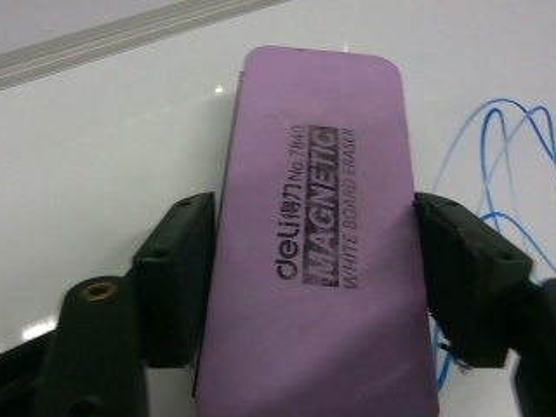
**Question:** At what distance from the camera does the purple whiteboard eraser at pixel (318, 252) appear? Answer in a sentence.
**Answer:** The distance between the camera and the purple whiteboard eraser at pixel (318, 252) comes out to 8.3 cm.

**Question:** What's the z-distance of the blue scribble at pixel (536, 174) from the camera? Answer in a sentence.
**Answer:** The blue scribble at pixel (536, 174) has a depth from the camera of 14.0 cm.

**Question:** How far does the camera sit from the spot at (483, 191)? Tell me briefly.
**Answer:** The spot at (483, 191) is at a depth of 13.5 cm.

